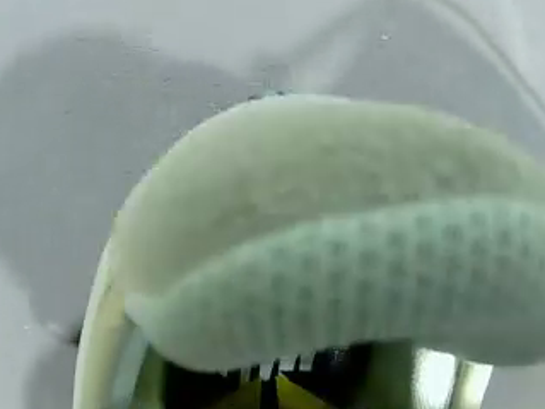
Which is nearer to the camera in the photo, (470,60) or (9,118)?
(9,118)

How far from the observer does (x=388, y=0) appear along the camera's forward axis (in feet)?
0.525

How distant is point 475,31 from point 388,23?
0.062m

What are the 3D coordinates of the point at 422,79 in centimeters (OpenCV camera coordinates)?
(7.2, -6.2, 15.8)

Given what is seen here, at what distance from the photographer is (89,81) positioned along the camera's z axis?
0.132 meters

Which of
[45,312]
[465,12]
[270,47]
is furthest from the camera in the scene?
[465,12]

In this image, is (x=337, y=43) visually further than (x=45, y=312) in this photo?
Yes

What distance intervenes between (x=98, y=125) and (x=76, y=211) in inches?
1.38

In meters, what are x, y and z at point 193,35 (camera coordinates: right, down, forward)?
(-0.033, -0.073, 0.141)

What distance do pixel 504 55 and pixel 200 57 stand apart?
0.568 ft

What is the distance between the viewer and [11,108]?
12.5 centimetres

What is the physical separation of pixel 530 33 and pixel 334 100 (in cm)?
17.1

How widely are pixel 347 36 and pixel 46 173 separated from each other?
143mm

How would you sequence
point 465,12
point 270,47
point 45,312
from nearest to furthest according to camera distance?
point 45,312
point 270,47
point 465,12

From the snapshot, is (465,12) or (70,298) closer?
(70,298)

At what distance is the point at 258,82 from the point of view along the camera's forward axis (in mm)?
144

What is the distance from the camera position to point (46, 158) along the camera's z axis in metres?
0.127

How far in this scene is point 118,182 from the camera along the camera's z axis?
0.431 feet

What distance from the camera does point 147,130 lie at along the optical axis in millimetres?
135

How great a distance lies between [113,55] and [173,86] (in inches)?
1.25

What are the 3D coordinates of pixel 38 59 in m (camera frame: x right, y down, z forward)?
(-0.103, -0.069, 0.129)

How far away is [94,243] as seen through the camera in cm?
12.8

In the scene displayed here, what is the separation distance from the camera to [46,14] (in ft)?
0.429
